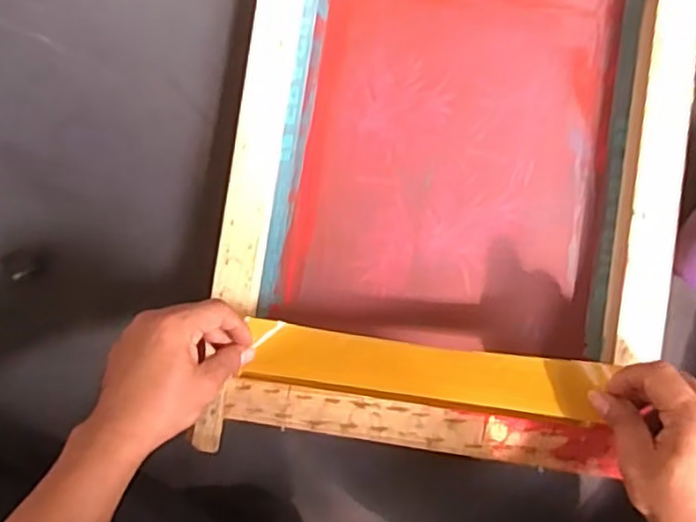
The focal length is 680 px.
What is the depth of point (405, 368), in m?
0.528
